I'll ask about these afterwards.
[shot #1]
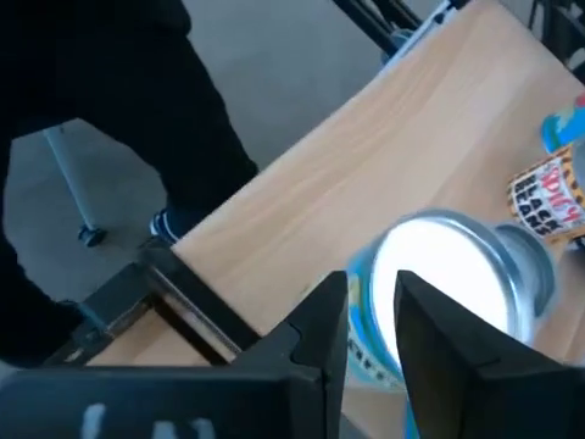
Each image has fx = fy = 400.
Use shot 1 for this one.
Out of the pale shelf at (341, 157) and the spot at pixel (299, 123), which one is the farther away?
The spot at pixel (299, 123)

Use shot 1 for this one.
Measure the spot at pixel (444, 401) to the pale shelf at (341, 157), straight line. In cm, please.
Around 19.3 cm

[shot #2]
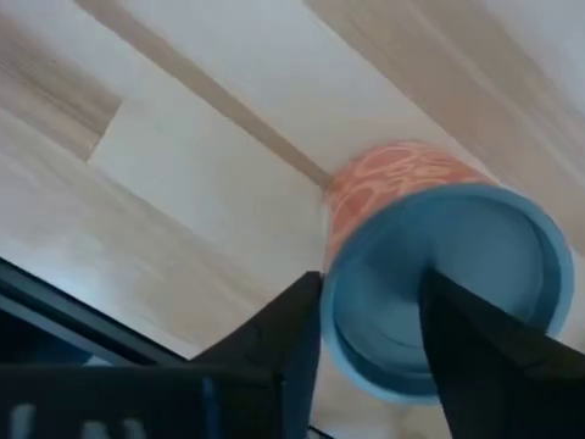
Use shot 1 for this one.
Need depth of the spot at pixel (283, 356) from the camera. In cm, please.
Around 6.1 cm

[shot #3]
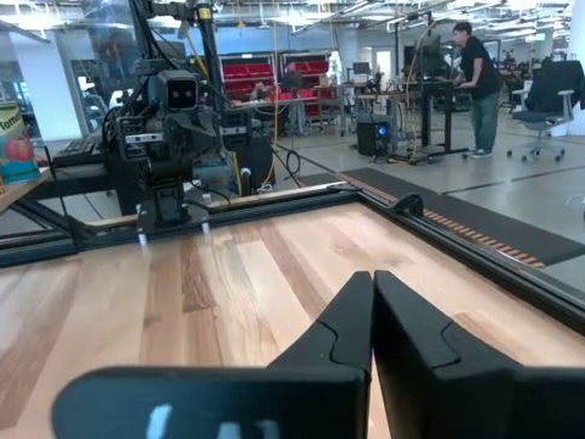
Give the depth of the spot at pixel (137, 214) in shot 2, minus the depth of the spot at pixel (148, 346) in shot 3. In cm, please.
-27.3 cm

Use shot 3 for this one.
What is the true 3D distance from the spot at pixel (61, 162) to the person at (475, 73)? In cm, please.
Around 411.2 cm

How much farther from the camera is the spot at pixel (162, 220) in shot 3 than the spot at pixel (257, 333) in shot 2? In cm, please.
67.0 cm

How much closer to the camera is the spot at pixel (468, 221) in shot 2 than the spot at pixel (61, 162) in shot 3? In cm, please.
101.4 cm

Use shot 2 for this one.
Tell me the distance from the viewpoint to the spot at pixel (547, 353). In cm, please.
Around 5.9 cm

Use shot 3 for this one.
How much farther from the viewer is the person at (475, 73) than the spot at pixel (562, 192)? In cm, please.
Around 82.5 cm

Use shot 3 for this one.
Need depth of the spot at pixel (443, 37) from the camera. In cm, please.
Around 465.4 cm

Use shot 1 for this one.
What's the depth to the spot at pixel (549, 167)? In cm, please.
Around 25.6 cm

